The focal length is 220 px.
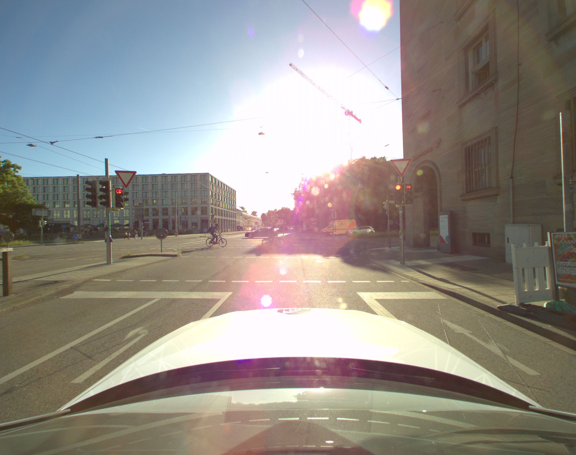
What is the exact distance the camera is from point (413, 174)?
524 inches

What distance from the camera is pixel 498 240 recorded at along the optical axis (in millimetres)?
7882

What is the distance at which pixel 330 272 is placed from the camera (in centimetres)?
744

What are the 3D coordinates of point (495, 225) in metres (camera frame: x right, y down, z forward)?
(7.53, -0.03, 7.98)

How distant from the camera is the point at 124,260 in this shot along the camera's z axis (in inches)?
404

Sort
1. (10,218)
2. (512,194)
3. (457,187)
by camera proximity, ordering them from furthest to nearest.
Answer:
(10,218) → (457,187) → (512,194)

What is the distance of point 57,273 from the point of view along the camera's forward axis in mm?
7369

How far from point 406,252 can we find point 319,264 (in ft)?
17.5

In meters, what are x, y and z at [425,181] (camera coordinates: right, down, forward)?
(8.48, -2.80, 13.69)

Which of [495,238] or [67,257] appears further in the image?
[67,257]

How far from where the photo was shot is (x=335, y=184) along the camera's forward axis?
145 feet

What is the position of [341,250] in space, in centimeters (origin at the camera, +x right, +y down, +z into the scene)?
(326, 159, 1438)

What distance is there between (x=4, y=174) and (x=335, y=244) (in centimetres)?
6019

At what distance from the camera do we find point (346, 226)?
3727 cm

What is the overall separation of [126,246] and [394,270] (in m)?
22.7

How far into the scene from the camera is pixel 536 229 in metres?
6.53

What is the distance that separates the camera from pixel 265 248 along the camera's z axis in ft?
51.5

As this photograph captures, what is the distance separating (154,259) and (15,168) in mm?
58865

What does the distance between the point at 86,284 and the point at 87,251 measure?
13631 millimetres

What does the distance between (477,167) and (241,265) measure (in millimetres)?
10383

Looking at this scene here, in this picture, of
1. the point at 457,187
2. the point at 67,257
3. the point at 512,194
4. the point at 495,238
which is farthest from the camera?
the point at 67,257

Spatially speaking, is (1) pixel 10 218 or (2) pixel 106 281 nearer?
(2) pixel 106 281

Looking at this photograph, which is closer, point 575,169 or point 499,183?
point 575,169
